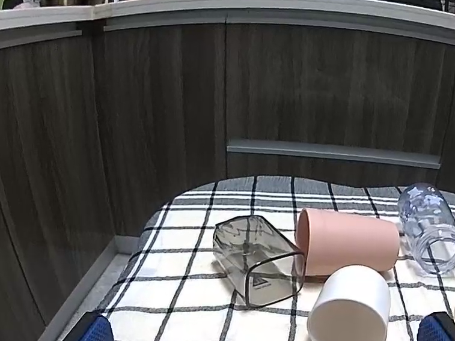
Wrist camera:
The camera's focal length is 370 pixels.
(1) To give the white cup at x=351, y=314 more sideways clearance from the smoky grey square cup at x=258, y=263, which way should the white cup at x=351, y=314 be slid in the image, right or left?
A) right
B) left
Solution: A) right
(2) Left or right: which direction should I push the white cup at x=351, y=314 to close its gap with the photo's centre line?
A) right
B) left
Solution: B) left
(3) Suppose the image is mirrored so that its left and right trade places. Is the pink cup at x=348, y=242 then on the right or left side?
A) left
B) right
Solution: A) left
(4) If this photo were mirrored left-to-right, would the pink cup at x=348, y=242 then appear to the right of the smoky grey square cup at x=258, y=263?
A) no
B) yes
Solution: A) no
